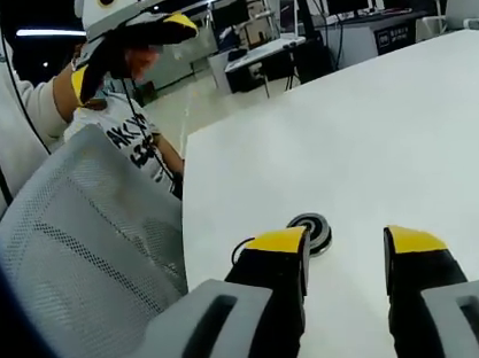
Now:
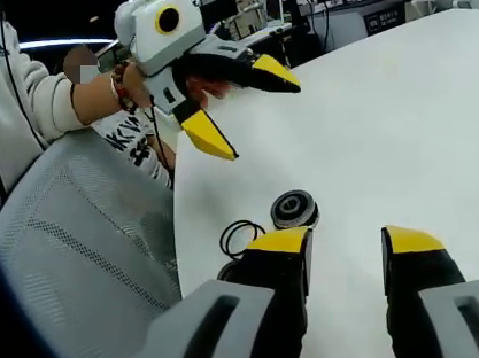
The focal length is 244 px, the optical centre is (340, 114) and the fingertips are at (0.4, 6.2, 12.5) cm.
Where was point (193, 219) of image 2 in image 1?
[204, 232]
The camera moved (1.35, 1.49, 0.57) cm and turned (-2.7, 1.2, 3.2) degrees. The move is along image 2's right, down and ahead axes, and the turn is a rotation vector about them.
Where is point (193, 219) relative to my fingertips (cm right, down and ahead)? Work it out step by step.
Same point in image 1: (204, 232)
Lens distortion: too large to triangulate
Estimated depth ~ 23.1 cm
Right of the camera ~ -17.3 cm
Down from the camera ~ 12.4 cm
Offset = (right, down, depth) - fingertips = (-17.3, 12.4, 23.1) - (0.4, 6.2, 12.5) = (-17.7, 6.2, 10.6) cm
Between the fingers? no
